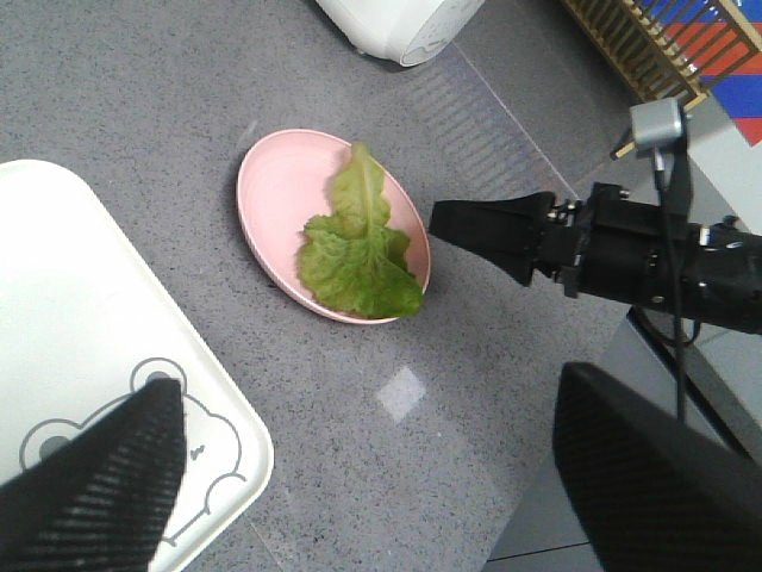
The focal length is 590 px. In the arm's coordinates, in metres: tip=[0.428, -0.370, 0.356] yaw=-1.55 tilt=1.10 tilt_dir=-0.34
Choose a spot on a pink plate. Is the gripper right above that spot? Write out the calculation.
Pink plate: at (287, 172)
Going straight down, the gripper lands at: (49, 568)
Error right in the image: about 0.106 m
Error up in the image: about 0.328 m
Image right, in the arm's axes = (cos(yaw), sin(yaw)) = (cos(-1.55), sin(-1.55)) = (0.021, -1.000)
Image up, in the arm's axes = (-sin(yaw), cos(yaw)) = (1.000, 0.021)
Move = error right * image right + error up * image up = 0.106 * (0.021, -1.000) + 0.328 * (1.000, 0.021) = (0.330, -0.099) m
Goal = tip + move = (0.428, -0.370) + (0.330, -0.099) = (0.758, -0.469) m
Length of the move = sqrt(0.330^2 + (-0.099)^2) = 0.345 m
Lined up (within 0.02 m)? 0.345 >= 0.02, so no
